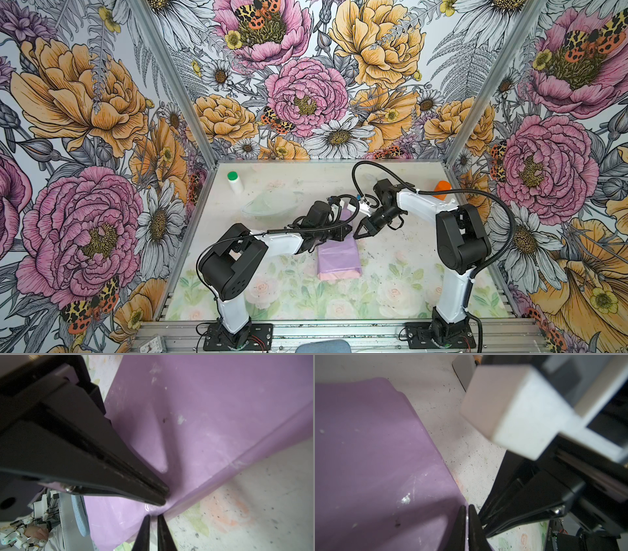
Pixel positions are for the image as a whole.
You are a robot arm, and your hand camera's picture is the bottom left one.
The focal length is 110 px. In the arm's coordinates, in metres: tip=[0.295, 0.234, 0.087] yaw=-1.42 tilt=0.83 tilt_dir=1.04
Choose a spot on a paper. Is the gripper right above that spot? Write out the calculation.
Paper: pixel (211, 414)
Where the gripper would land: (152, 521)
Offset right in the picture: about 0.049 m
Offset up in the picture: about 0.072 m
Picture right, in the arm's axes = (cos(yaw), sin(yaw)) = (cos(-1.42), sin(-1.42)) = (0.150, -0.989)
Picture up, in the arm's axes = (-sin(yaw), cos(yaw)) = (0.989, 0.150)
Move = offset right * picture right + offset up * picture up = 0.049 * (0.150, -0.989) + 0.072 * (0.989, 0.150) = (0.079, -0.038) m
Goal = tip + move = (0.295, 0.234) + (0.079, -0.038) = (0.374, 0.196) m
Distance to move = sqrt(0.079^2 + (-0.038)^2) = 0.088 m
Lined up (within 0.02 m)? 0.088 >= 0.02, so no
